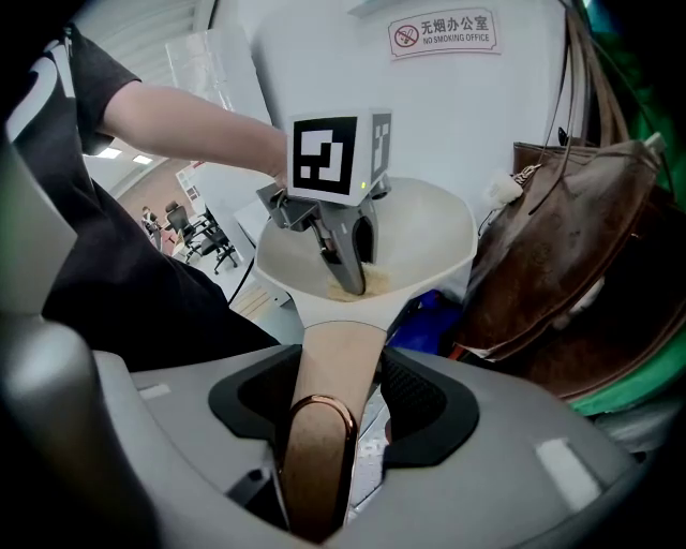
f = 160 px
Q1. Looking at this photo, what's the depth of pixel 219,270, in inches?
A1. Seen from the camera, pixel 219,270 lies at a depth of 74.9 inches.

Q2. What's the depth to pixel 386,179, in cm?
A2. Measured from the camera, pixel 386,179 is 15.2 centimetres away.

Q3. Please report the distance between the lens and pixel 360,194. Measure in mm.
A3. In this image, the depth of pixel 360,194 is roughly 102 millimetres.

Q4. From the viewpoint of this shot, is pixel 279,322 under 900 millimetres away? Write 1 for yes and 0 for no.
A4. 0

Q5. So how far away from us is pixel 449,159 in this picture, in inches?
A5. Pixel 449,159 is at a depth of 12.3 inches.

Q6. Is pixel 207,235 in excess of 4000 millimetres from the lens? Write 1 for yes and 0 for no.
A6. 0

